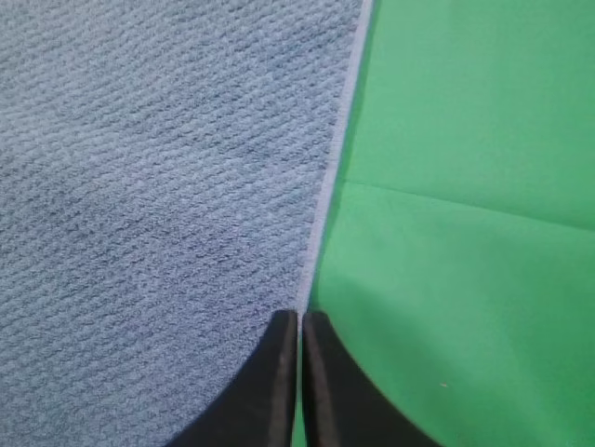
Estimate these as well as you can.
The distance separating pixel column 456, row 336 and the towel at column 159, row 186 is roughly 19.2 centimetres.
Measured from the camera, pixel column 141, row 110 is 29.0 centimetres away.
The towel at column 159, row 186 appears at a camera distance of 27.4 centimetres.
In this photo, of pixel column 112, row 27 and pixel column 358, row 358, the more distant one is pixel column 112, row 27.
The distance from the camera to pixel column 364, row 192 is 27.7 centimetres.
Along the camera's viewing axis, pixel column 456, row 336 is 25.8 centimetres out.
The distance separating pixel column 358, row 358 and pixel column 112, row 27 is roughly 26.3 centimetres.
